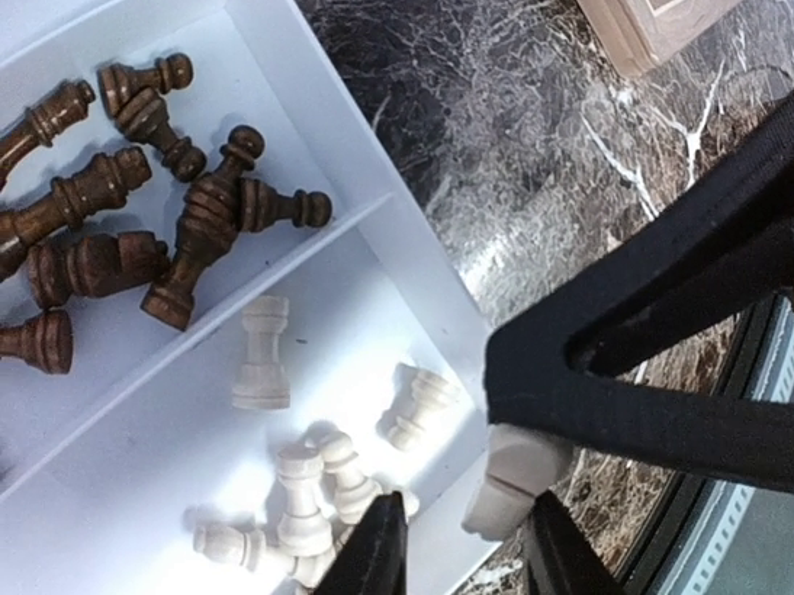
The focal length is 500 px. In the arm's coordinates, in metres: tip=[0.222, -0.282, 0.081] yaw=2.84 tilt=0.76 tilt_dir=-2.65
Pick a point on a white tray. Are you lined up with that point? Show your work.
White tray: at (102, 392)
Spot straight below the gripper: (464, 513)
Error right in the picture ≈ -0.074 m
Error up in the picture ≈ 0.018 m
Picture right, in the arm's axes = (cos(yaw), sin(yaw)) = (cos(2.84), sin(2.84)) = (-0.955, 0.297)
Picture up, in the arm's axes = (-sin(yaw), cos(yaw)) = (-0.297, -0.955)
Move = error right × picture right + error up × picture up = -0.074 × (-0.955, 0.297) + 0.018 × (-0.297, -0.955) = (0.065, -0.039) m
Target = tip + move = (0.222, -0.282) + (0.065, -0.039) = (0.287, -0.321) m
Length of the move = √(0.065² + (-0.039)²) = 0.076 m
Lined up (within 0.02 m)? 0.076 ≥ 0.02, so no
